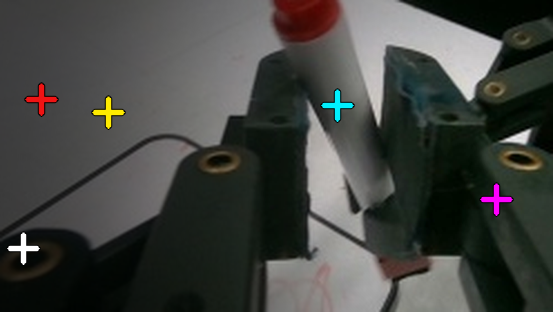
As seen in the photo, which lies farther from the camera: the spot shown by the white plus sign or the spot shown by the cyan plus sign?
the spot shown by the cyan plus sign
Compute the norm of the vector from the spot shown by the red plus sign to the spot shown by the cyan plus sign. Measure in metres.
0.256 m
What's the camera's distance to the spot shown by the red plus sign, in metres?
0.302 m
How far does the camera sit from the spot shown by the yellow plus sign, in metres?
0.302 m
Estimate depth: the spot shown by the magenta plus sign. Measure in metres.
0.069 m
